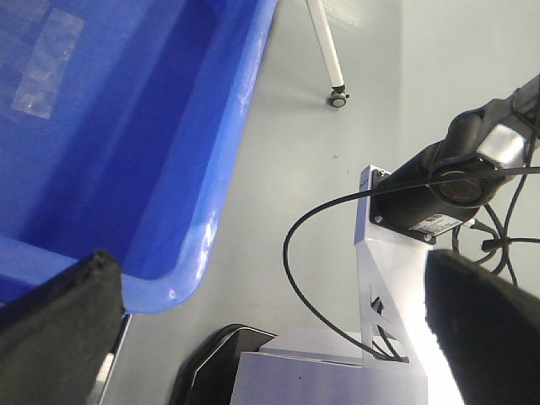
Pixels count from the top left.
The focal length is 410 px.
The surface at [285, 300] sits 1.21 metres from the camera.
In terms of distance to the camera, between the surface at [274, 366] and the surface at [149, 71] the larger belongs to the surface at [274, 366].
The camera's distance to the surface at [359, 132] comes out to 1.68 metres.
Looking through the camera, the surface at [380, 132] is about 1.72 metres away.
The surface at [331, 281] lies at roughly 1.29 metres from the camera.
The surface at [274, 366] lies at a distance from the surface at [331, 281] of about 0.55 metres.
